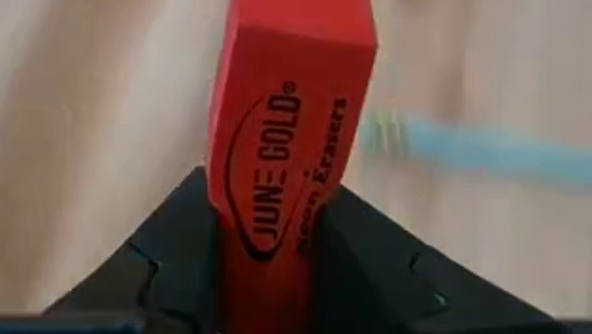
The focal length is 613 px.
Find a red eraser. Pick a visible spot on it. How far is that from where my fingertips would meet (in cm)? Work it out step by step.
Where the fingertips would meet: pixel (267, 199), depth ≈ 11.0 cm
Red eraser: pixel (287, 151), depth ≈ 8.1 cm
Ahead = object depth − fingertip depth = 8.1 − 11.0 = -2.9 cm
Right of the fingertips ≈ 0.0 cm
Down from the fingertips ≈ -1.1 cm
Total distance = √(ahead² + right² + down²) = √((-2.9)² + 0.0² + (-1.1)²) = 3.1 cm
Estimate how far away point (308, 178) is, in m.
0.082
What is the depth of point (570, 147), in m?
0.285
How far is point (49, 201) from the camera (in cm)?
22.7
